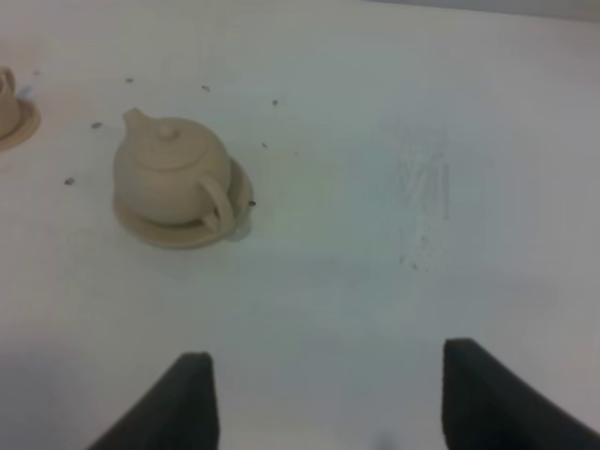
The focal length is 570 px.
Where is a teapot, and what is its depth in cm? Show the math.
Location: (172, 161)
Edge pixels: (114, 160), (229, 183)
Size in the image = √((229 - 114)² + (183 - 160)²) = 117 px
True size ≈ 8.5 cm
Depth = focal length × true size / size in the image = 570 × 8.5 / 117 = 41.4 cm
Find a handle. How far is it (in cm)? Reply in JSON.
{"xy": [211, 187], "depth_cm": 41.2}
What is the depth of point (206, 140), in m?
0.417
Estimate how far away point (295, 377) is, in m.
0.375
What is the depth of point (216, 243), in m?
0.441
